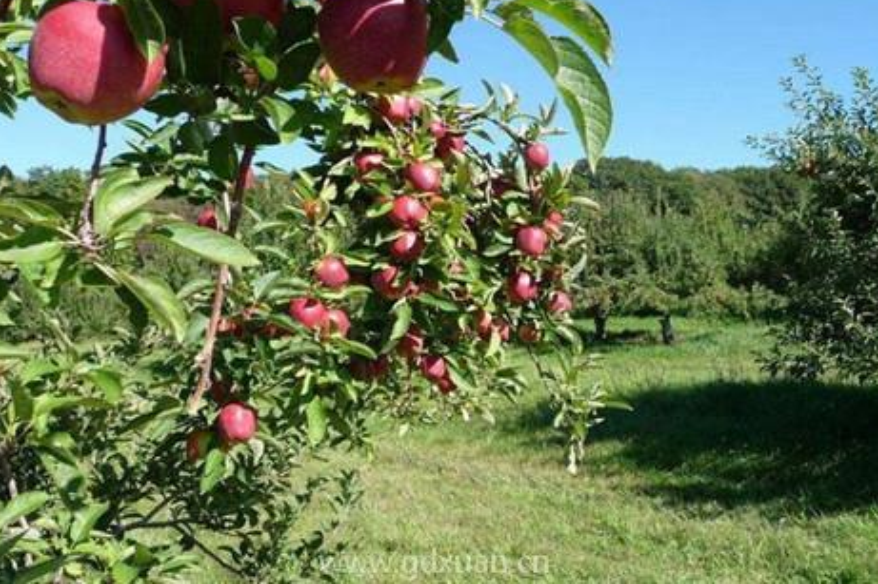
Prompt: Find the depth of pixel column 406, row 54. (Unit: millimetres) Roughly is fine. Answer in a sentence.
Response: In camera coordinates, pixel column 406, row 54 has a depth of 892 mm.

Prompt: How far back from the lens is the ripe red apple at pixel column 90, row 63? (Unit: millimetres) Roughly is fine. Answer in a sentence.
Response: From the viewpoint of this photo, the ripe red apple at pixel column 90, row 63 is 856 mm away.

Prompt: Find the distance between pixel column 564, row 58 and the camera. (Unit: millimetres) Roughly is fine. Answer in a sentence.
Response: From where the picture was taken, pixel column 564, row 58 is about 905 mm away.

Prompt: Distance of pixel column 520, row 18 from the lens? (Unit: millimetres) Roughly is fine. Answer in a sentence.
Response: The range from the camera to pixel column 520, row 18 is 890 mm.

